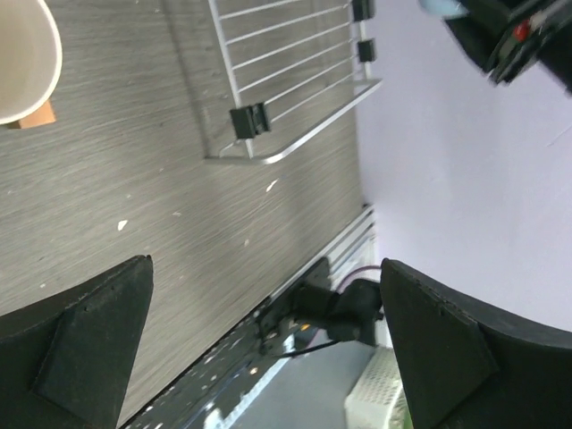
In terms of distance to the camera, which is greater: the spot at [421, 134] or the spot at [274, 138]?
A. the spot at [274, 138]
B. the spot at [421, 134]
B
Give me the direct distance from the spot at [159, 248] to the spot at [515, 138].
A. 57.8 centimeters
B. 12.8 centimeters
C. 27.1 centimeters
A
Compute the depth of the spot at [31, 117] in camera coordinates.
A. 102.8 centimeters
B. 25.8 centimeters
C. 51.6 centimeters
B
Camera-to-spot at [82, 102] range?
A. 10.6 centimeters
B. 31.1 centimeters
C. 53.0 centimeters
D. 18.2 centimeters
B
Depth of the spot at [409, 20] from the viewer?
A. 65.8 centimeters
B. 30.3 centimeters
A
What's the camera's distance to the spot at [159, 248]?
A. 39.1 centimeters
B. 27.0 centimeters
C. 18.7 centimeters
A
